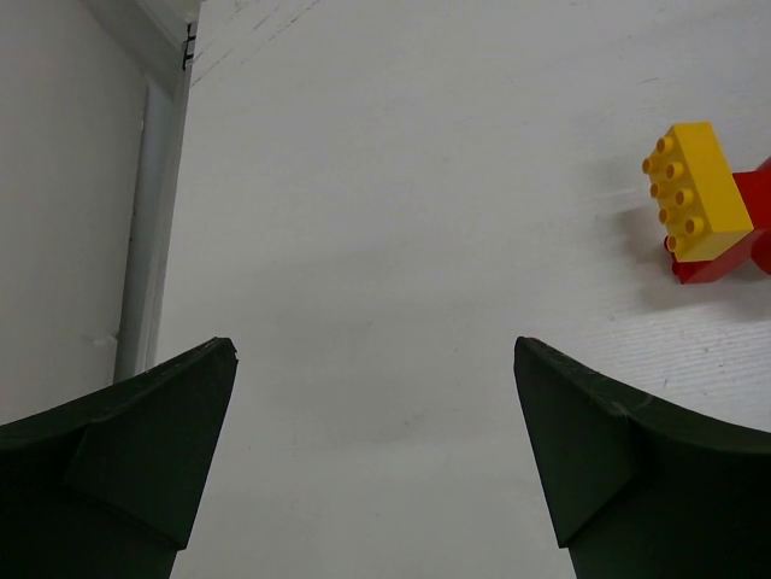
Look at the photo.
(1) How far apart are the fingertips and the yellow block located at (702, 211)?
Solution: approx. 176 mm
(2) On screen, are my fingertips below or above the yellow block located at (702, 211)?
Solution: below
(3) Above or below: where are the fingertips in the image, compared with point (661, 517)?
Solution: above
